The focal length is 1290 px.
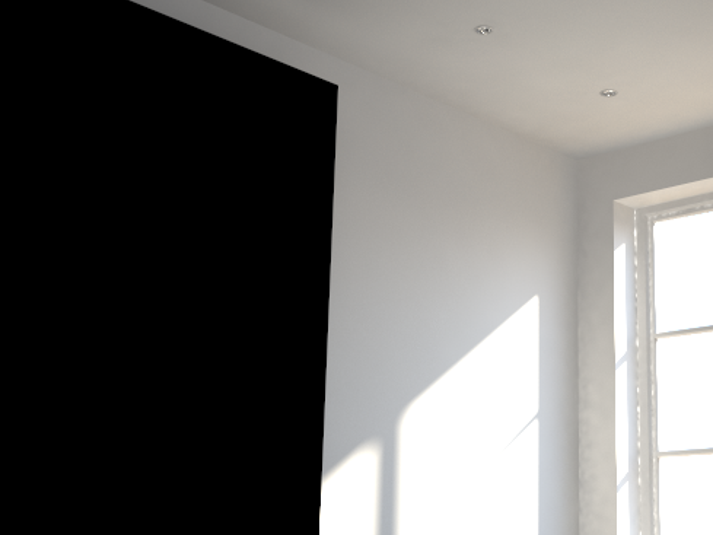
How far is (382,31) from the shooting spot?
415cm

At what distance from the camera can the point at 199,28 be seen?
396cm

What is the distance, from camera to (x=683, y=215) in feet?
16.6

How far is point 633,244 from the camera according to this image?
5146 millimetres

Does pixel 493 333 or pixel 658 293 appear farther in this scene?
pixel 658 293

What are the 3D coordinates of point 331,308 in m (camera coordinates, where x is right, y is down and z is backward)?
(-0.08, 0.13, -4.17)

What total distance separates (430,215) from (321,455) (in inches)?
45.3

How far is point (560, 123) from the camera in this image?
4.87 meters

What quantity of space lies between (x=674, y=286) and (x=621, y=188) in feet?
1.43

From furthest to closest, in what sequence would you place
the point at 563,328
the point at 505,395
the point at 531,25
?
the point at 563,328 > the point at 505,395 > the point at 531,25

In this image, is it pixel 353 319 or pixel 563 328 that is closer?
pixel 353 319

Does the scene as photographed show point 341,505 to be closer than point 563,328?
Yes

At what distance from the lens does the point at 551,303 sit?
5.00 meters

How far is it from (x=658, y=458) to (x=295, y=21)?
2182mm

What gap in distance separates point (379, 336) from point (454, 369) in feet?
1.25

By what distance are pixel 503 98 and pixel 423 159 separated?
374 mm

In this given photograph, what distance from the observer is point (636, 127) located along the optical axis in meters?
4.88

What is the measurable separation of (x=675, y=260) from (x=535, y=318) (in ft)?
2.07

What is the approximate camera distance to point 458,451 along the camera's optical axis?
4488 mm

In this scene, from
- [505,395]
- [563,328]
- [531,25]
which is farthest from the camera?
[563,328]

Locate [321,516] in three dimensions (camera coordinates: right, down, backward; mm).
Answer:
(-107, 771, -3999)

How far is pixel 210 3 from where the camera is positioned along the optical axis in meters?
4.01

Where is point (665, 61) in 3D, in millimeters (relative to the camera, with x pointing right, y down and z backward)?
(1033, -687, -4281)
